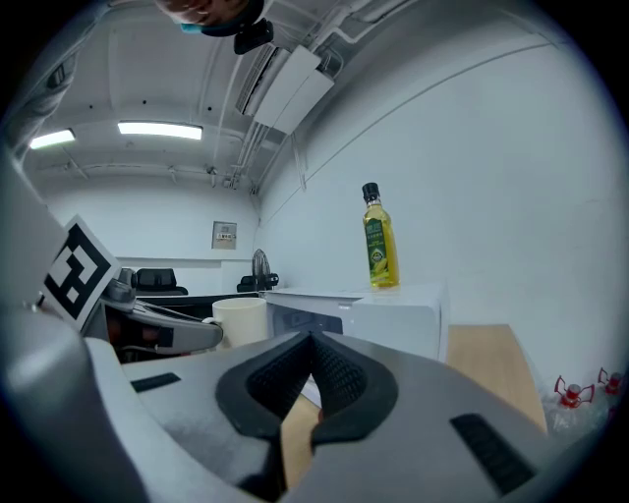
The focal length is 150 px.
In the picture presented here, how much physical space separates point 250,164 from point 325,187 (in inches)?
73.37

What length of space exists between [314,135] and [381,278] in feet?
6.37

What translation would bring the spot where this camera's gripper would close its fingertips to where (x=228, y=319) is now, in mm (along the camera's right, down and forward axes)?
(-101, 27, 58)

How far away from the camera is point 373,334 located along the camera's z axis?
0.13 metres

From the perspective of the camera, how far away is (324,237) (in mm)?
1329

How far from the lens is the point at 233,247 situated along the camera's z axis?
2.65m

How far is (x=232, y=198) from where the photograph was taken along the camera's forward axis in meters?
2.70

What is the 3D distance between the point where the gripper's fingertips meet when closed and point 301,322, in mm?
434

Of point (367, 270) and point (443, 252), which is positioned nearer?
point (443, 252)

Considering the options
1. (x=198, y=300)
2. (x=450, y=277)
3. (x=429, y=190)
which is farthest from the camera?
(x=429, y=190)

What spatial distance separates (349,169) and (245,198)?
2.52m

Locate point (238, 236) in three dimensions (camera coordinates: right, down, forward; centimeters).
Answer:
(-149.1, -39.6, 272.0)

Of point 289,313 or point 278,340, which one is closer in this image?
point 278,340

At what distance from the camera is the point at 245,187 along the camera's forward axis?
9.369 feet

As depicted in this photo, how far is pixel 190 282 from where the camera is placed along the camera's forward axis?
85.20 inches

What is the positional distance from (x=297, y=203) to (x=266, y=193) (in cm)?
127.3

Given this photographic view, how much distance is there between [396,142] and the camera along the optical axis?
766 mm

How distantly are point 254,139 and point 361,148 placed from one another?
1.72 meters

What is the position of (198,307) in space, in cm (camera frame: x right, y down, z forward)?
(-29.9, 13.0, 31.5)

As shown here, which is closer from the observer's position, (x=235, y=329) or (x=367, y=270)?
(x=235, y=329)

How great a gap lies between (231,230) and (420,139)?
9.905ft

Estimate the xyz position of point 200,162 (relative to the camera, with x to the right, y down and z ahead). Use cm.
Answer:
(-205.8, -170.8, 204.6)

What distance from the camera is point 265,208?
102.60 inches

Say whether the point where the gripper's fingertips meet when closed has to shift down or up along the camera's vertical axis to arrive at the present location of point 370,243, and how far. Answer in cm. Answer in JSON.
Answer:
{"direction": "up", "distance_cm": 7.7}

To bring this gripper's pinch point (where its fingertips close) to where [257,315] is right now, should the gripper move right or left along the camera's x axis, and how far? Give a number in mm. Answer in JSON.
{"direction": "left", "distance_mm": 69}

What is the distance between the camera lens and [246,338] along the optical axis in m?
0.17

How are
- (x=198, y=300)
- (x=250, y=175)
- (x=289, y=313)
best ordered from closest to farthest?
(x=198, y=300), (x=289, y=313), (x=250, y=175)
